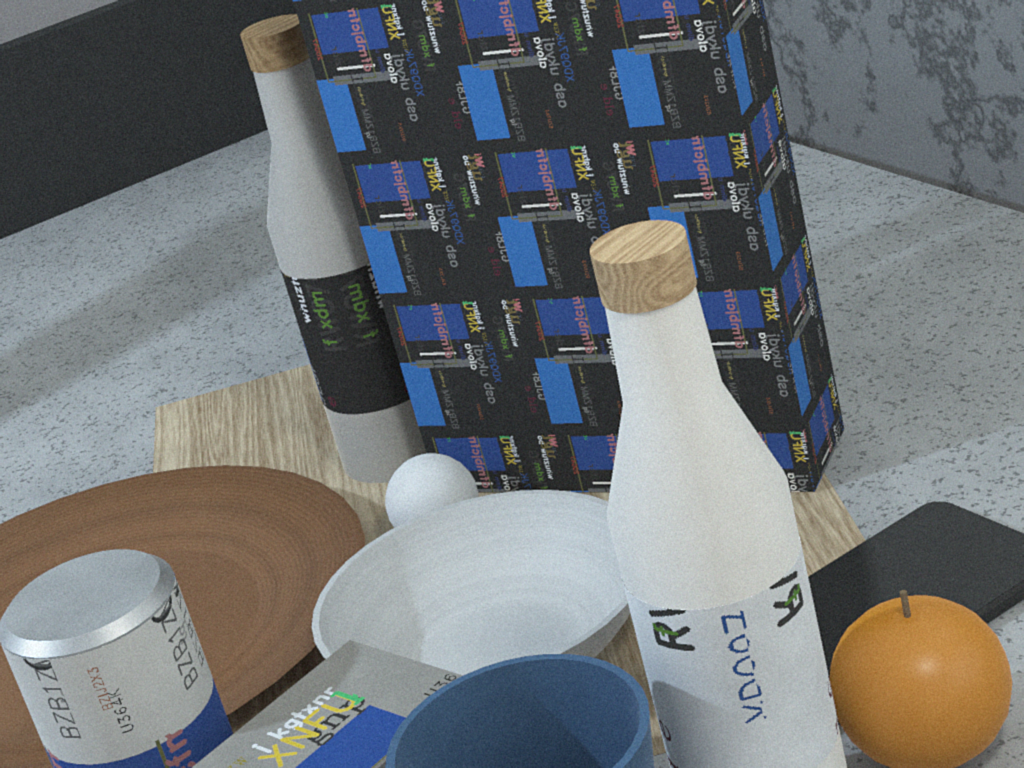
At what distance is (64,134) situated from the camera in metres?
1.507

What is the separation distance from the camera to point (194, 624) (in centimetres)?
94.0

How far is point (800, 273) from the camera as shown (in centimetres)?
90.9

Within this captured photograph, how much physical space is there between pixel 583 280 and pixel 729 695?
28.7 centimetres

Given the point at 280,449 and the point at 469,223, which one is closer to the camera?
the point at 469,223

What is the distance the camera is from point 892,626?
0.717 meters

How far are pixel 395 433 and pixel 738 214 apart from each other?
235 millimetres

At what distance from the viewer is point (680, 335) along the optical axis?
62.8cm

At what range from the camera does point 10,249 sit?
1.480m

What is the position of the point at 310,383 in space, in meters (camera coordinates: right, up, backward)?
(-0.113, 0.000, -1.153)

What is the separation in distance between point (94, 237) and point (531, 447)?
1.951ft

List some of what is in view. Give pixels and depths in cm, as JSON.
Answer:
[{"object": "bottle", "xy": [705, 531], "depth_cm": 64.1}]

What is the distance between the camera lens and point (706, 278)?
886 mm

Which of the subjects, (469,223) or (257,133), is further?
(257,133)

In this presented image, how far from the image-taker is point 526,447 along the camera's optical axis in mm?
969

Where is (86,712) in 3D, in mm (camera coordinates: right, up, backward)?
(-151, -116, -726)

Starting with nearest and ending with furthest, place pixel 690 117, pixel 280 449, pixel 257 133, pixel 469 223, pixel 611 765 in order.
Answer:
pixel 611 765 < pixel 690 117 < pixel 469 223 < pixel 280 449 < pixel 257 133

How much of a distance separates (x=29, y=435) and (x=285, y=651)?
36.3 centimetres
